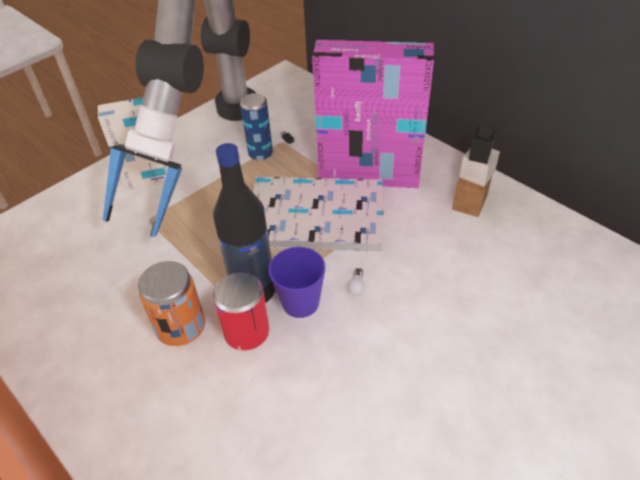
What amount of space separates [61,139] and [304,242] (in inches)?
65.14

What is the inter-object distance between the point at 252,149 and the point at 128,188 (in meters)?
0.260

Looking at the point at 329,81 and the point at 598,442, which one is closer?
the point at 598,442

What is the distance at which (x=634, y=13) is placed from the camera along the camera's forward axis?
924 mm

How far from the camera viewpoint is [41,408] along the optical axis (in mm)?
877

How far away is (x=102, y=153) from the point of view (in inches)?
88.97

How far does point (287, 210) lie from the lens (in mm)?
1110

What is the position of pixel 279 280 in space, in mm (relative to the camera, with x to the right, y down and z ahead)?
(-66, 66, 966)

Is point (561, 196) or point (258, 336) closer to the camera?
point (258, 336)

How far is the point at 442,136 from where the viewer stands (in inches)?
54.08

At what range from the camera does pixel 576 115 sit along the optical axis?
3.588 feet

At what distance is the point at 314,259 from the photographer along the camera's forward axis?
95.3cm

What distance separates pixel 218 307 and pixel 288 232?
0.838 ft

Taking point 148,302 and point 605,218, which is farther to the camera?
point 605,218

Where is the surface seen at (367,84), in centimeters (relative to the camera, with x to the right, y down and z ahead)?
(8.1, -26.4, 100.8)

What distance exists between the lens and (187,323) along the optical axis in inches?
35.63

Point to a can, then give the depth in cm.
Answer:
[241, 311], 85.2 cm

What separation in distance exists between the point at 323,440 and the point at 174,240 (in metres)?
0.473
